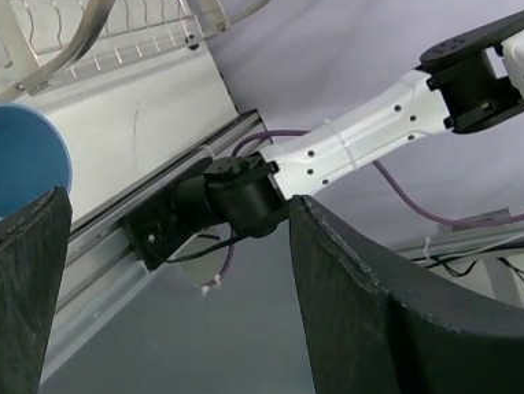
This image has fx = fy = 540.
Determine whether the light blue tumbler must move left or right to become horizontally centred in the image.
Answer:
Right
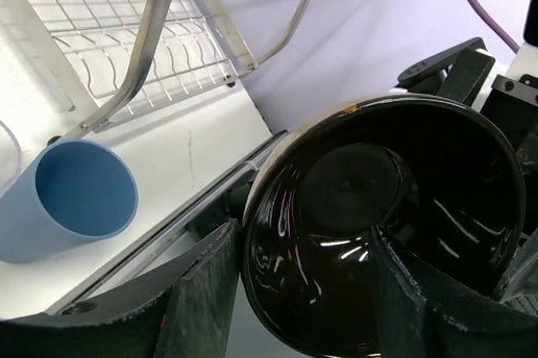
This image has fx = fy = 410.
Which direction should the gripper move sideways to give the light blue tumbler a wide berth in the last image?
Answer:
Right
